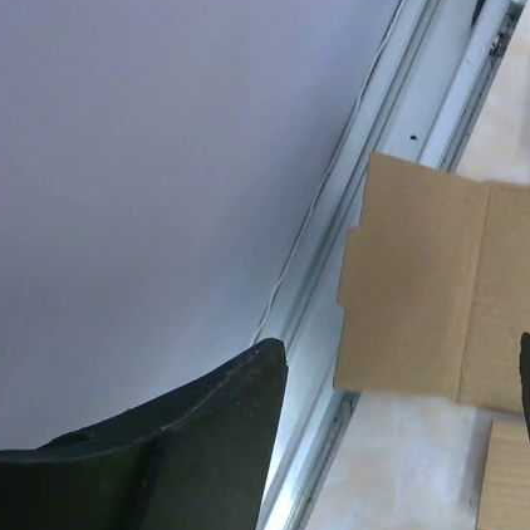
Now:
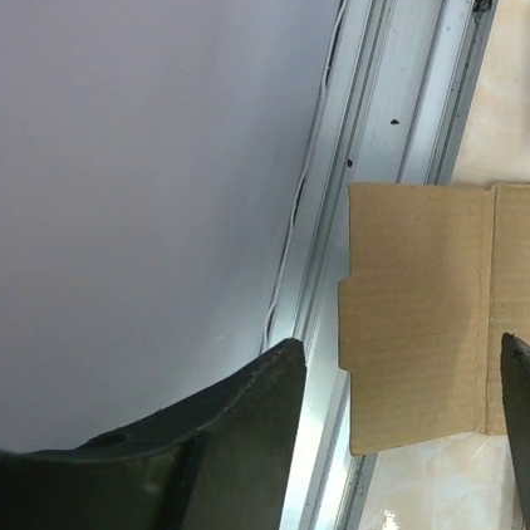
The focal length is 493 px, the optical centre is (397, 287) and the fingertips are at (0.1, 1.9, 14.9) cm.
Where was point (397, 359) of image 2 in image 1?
[386, 311]
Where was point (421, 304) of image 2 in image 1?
[415, 267]
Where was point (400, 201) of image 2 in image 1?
[410, 176]
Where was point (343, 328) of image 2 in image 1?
[345, 268]
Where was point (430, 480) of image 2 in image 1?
[399, 441]
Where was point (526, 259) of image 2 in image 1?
[511, 248]
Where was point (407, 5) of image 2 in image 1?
[437, 50]
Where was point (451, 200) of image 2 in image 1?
[452, 185]
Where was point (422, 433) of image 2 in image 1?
[400, 385]
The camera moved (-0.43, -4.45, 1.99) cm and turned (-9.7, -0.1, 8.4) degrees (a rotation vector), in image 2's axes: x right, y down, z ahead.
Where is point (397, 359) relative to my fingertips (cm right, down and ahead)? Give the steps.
Match in image 1: (386, 311)
Lens distortion: small
Without the rotation = (386, 311) rotated by (9.7, 0.1, -8.4) degrees = (384, 229)
Parallax in y = 229 - 359 = -130 px
Pixels from centre = 229 - 287 = -58 px
Depth = (focal length * move down - pixels from centre * move ahead) / parallax = (493 * (-4.45) - (-58) * 1.99) / (-130) = (-2193.85 - (-115.42)) / (-130) = -2078.43 / (-130) = 16.0 cm
Right of the camera = (x - centre x) * depth / focal length = (397 - 397) * 16.0 / 493 = 0.0 cm
Down from the camera = (y - centre y) * depth / focal length = (359 - 287) * 16.0 / 493 = 2.3 cm
Offset = (right, down, depth) - fingertips = (0.0, 2.3, 16.0) - (0.1, 1.9, 14.9) = (-0.1, 0.4, 1.1) cm
Between the fingers? maybe
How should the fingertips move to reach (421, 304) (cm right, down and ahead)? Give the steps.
Match in image 1: (415, 267)
Lens distortion: small
Without the rotation = (415, 267) rotated by (9.7, 0.1, -8.4) degrees = (407, 180)
Parallax in y = 180 - 304 = -124 px
Pixels from centre = 180 - 287 = -107 px
Depth = (focal length * move down - pixels from centre * move ahead) / parallax = (493 * (-4.45) - (-107) * 1.99) / (-124) = (-2193.85 - (-212.93)) / (-124) = -1980.92 / (-124) = 16.0 cm
Right of the camera = (x - centre x) * depth / focal length = (421 - 397) * 16.0 / 493 = 0.8 cm
Down from the camera = (y - centre y) * depth / focal length = (304 - 287) * 16.0 / 493 = 0.6 cm
Offset = (right, down, depth) - fingertips = (0.8, 0.6, 16.0) - (0.1, 1.9, 14.9) = (0.7, -1.3, 1.1) cm
Between the fingers? no
